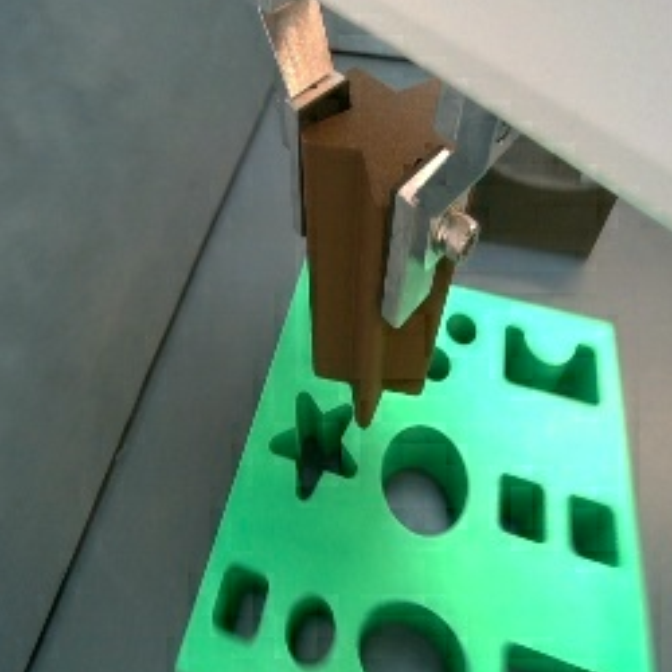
What is the depth value of pixel (487, 73)?
A) 141 mm
B) 72 mm
C) 275 mm
=> B
Estimate depth: pixel (530, 493).
A) 263 mm
B) 152 mm
=> A
Can you tell how far pixel (111, 345) is from the camera?
A) 332 mm
B) 37 mm
C) 160 mm
D) 77 mm
=> A
Find the distance between pixel (514, 560) and the camera.
A) 120 mm
B) 236 mm
=> B
What depth would a depth sensor at the camera report for pixel (151, 141)?
A) 90 mm
B) 43 mm
C) 187 mm
D) 389 mm
=> D
Distance of pixel (431, 90) from the lens?
A) 72 mm
B) 146 mm
=> B
How far off is pixel (184, 608) from pixel (151, 141)?
A) 149 mm
B) 304 mm
=> B
